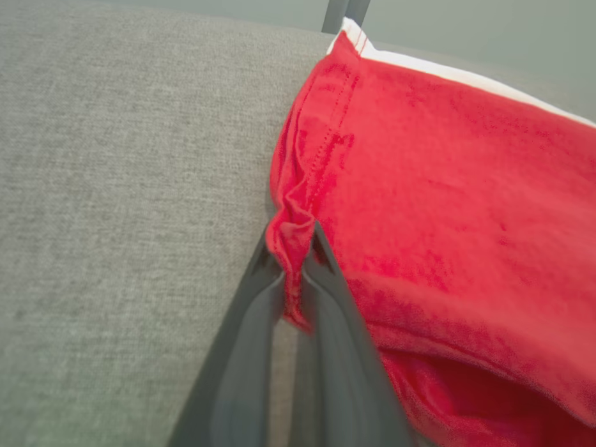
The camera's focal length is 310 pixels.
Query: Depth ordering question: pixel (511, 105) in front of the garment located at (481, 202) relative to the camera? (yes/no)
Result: no
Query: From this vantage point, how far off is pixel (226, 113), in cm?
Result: 12.1 centimetres
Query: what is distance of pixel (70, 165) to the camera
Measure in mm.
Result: 93 millimetres
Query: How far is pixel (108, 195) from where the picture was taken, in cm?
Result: 9.0 centimetres
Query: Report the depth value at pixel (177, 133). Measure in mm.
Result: 110 millimetres
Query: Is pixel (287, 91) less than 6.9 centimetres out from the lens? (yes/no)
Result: no
